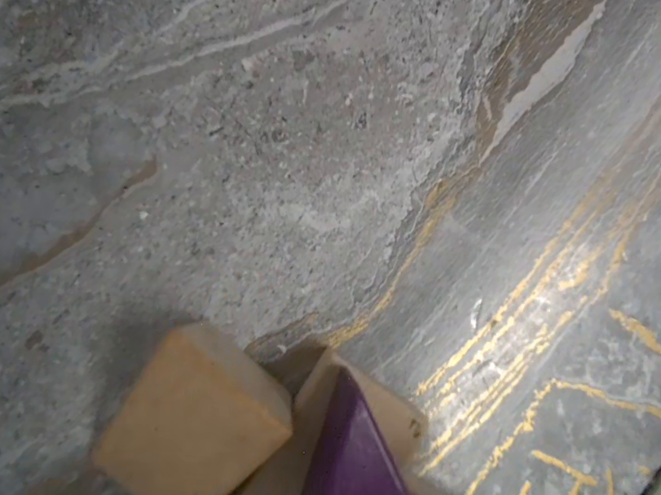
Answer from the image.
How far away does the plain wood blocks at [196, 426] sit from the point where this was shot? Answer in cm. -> roughly 11.1 cm
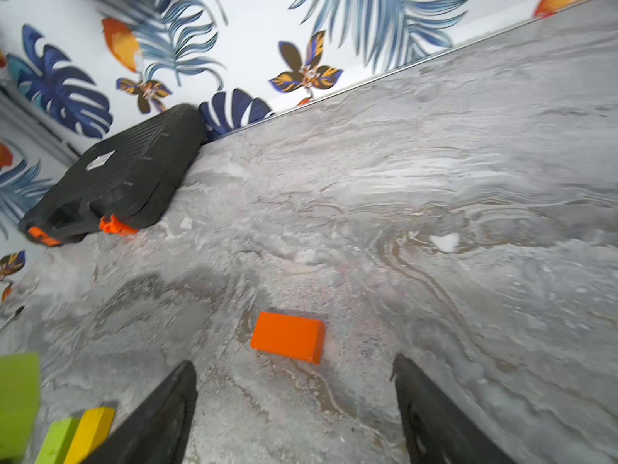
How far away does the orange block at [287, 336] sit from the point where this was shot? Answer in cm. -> roughly 21.2 cm
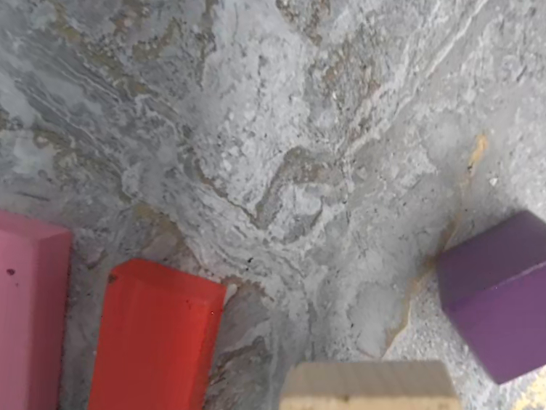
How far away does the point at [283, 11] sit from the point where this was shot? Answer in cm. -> roughly 13.5 cm
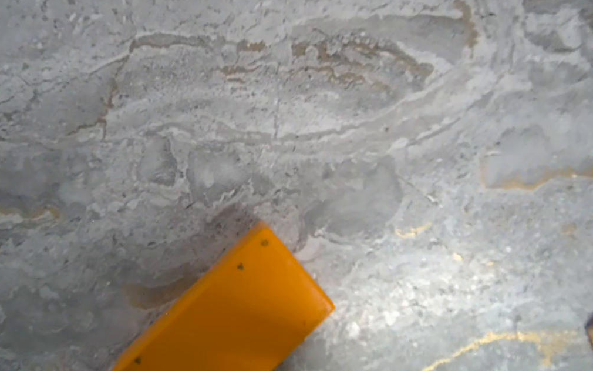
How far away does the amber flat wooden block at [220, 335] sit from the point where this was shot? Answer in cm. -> roughly 10.4 cm
